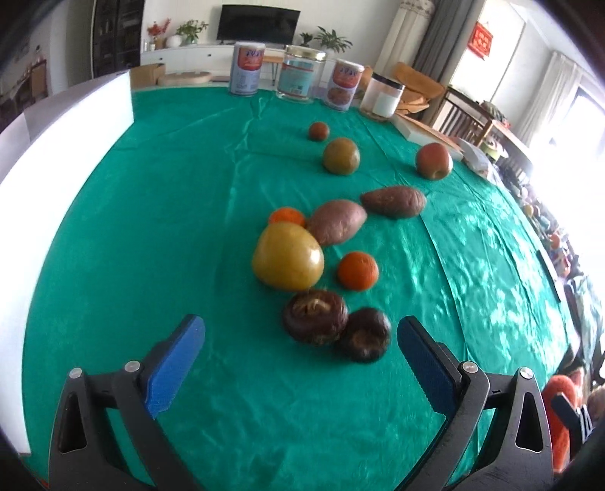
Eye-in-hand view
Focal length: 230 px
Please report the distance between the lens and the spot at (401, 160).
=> It's 14.8in away.
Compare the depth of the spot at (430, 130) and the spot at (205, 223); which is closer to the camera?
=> The spot at (205, 223) is nearer.
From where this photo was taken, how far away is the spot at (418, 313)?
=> Close to 7.6in.
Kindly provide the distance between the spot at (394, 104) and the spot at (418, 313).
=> Just about 19.3in.
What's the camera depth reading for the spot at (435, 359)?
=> Roughly 2.9in from the viewpoint.
